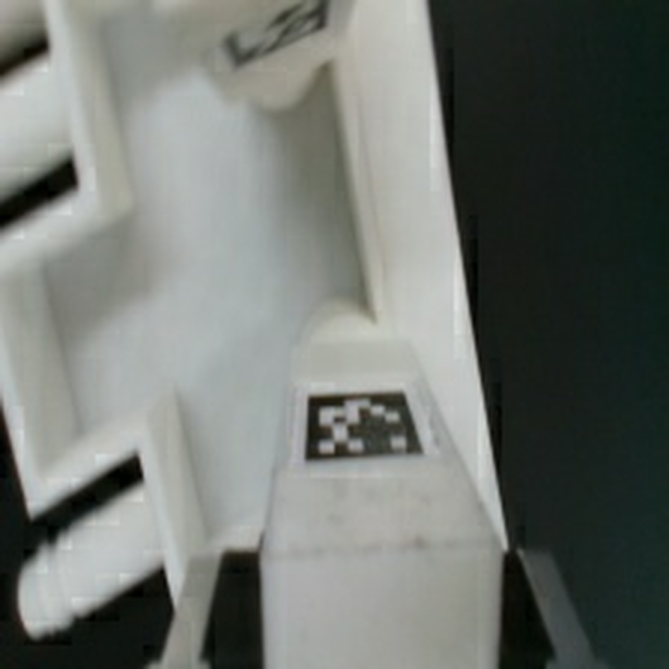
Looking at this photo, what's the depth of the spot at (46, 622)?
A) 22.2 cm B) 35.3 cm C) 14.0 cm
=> C
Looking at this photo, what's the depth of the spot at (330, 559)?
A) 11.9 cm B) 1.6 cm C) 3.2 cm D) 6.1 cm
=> D
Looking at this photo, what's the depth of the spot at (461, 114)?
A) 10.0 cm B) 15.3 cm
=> B
